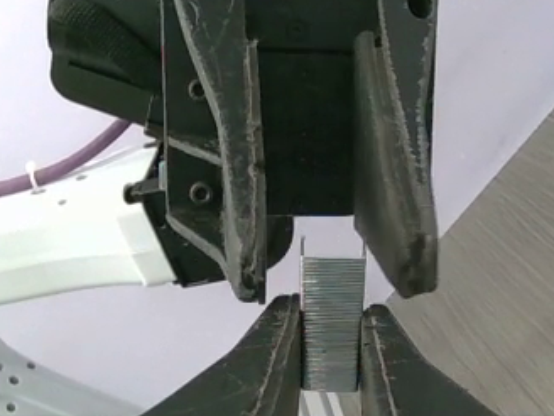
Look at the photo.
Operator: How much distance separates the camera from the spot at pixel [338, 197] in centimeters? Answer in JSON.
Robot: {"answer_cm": 20}
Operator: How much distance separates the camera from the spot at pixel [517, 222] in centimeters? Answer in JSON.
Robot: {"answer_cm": 61}
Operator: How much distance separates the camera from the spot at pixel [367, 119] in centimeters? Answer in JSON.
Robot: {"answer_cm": 16}
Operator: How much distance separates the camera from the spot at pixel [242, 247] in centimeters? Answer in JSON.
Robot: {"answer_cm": 14}
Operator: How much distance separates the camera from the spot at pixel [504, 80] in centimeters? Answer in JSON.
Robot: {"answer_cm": 70}
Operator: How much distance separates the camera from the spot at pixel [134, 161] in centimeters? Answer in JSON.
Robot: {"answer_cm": 33}
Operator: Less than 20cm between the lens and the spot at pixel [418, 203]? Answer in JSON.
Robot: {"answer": true}
